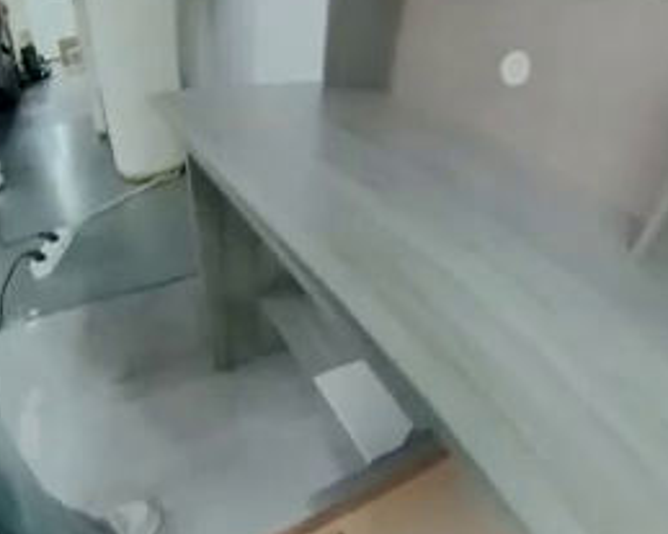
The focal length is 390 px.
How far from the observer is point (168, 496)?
72.5cm

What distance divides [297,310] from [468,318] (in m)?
0.668

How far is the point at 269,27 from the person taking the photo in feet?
3.877

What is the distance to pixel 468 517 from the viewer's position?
0.259m

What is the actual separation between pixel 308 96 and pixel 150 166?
0.931 m

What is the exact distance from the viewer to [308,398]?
1005 mm

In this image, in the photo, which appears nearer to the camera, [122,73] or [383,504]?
[383,504]

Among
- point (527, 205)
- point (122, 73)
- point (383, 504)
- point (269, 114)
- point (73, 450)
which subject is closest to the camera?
point (383, 504)

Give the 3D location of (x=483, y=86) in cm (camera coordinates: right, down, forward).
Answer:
(24.1, -29.5, 62.5)

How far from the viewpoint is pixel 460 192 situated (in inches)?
16.17

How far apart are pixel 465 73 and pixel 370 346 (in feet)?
1.974

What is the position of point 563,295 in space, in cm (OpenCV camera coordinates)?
(17.5, 1.5, 28.4)

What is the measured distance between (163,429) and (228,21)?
1492mm

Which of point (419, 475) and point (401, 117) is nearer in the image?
point (419, 475)

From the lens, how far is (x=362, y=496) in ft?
0.762

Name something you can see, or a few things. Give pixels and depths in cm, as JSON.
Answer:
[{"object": "grey wooden desk", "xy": [530, 334], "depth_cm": 24.2}]

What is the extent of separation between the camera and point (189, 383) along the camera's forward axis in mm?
976

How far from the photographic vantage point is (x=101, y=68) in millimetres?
1207
